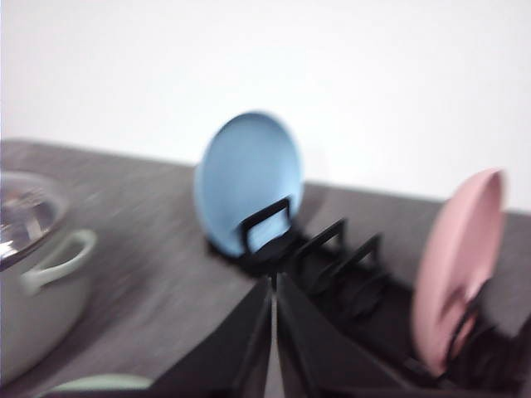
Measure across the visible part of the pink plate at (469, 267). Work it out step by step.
Actual size ≈ 18.0 cm
Opposite edges: (426, 365), (486, 170)
Size in the image = sqrt((486 - 426)^2 + (365 - 170)^2) = 204 px
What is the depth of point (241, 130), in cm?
51.4
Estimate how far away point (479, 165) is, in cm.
67.0
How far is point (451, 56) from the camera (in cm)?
60.4
